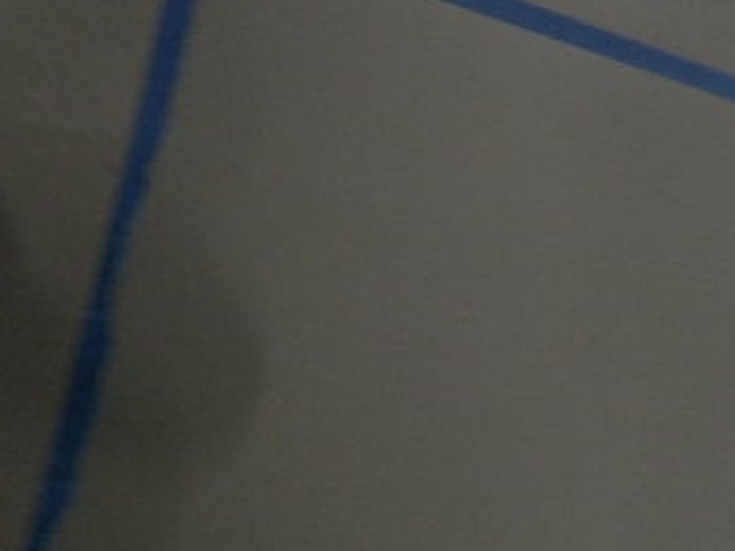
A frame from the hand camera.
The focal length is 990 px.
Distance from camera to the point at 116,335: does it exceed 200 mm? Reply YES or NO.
YES
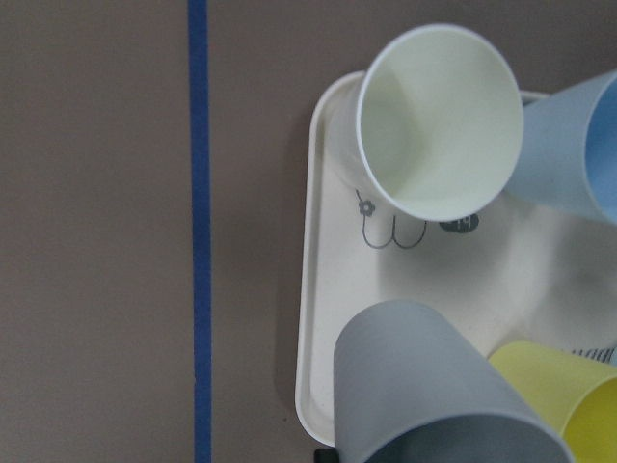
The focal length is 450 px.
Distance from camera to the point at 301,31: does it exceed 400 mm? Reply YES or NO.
NO
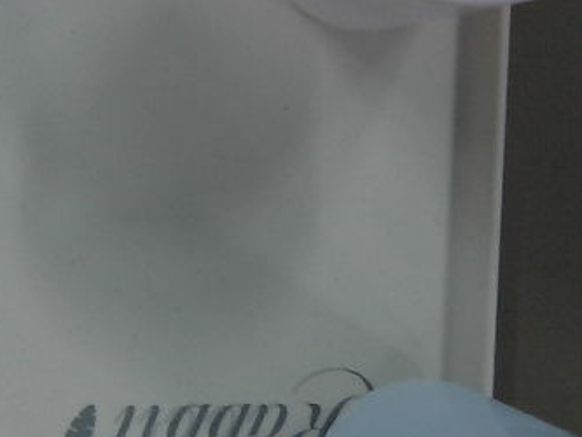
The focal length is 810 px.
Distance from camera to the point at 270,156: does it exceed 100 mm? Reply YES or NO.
YES
